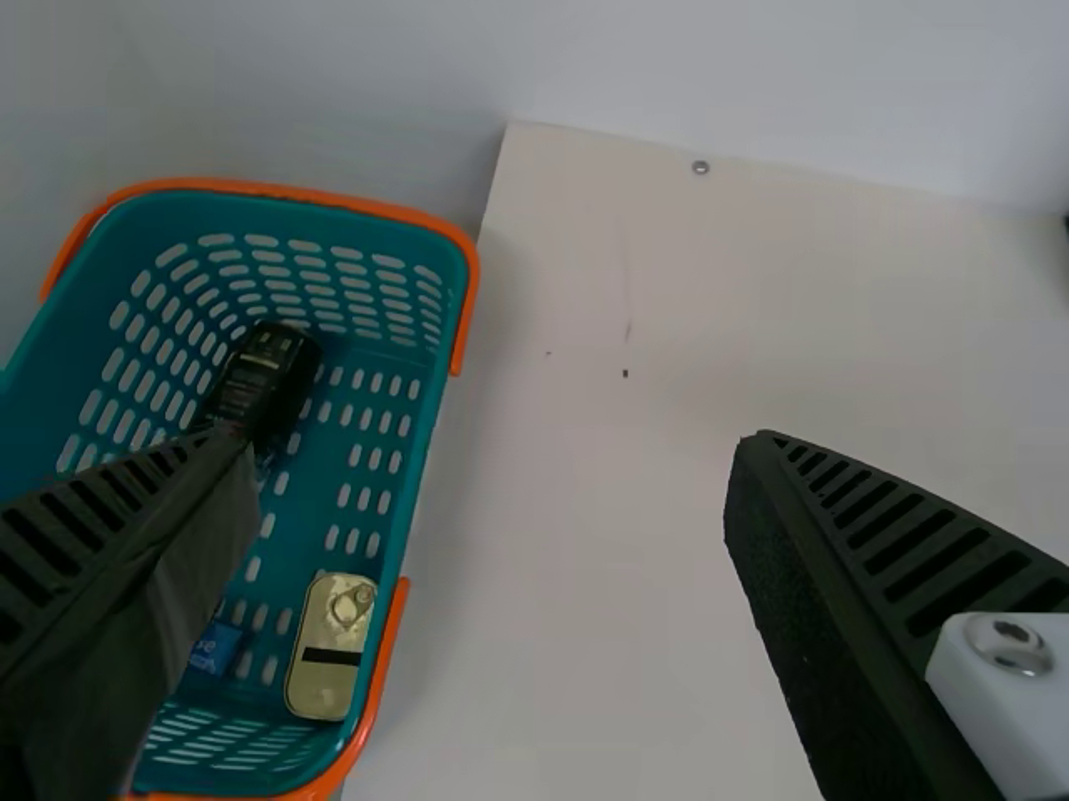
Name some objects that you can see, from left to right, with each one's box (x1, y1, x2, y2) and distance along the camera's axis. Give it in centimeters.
- teal plastic basket: [0, 180, 478, 798], 48.5 cm
- blue packet: [189, 621, 242, 676], 49.0 cm
- black electronic device: [194, 322, 322, 462], 53.5 cm

